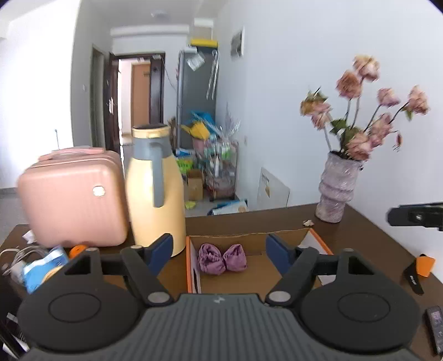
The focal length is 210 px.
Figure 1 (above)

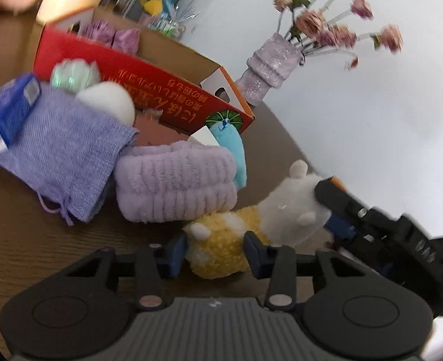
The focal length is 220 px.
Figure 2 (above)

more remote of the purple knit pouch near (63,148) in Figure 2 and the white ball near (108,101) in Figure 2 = white ball
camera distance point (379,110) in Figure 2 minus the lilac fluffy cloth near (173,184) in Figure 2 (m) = 0.4
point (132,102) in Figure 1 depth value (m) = 4.2
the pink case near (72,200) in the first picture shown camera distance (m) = 0.4
